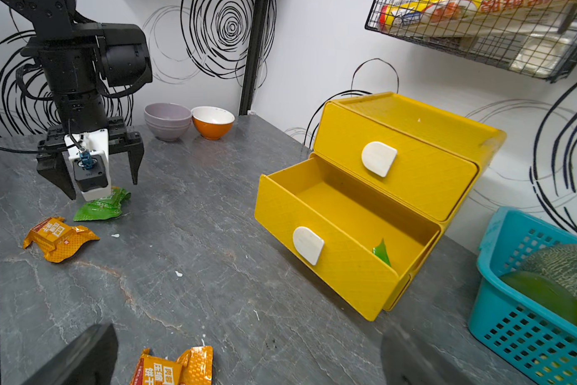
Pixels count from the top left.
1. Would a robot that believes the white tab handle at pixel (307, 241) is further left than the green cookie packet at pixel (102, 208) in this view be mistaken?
yes
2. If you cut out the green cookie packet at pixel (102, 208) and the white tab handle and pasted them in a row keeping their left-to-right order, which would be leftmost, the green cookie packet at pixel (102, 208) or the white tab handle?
the green cookie packet
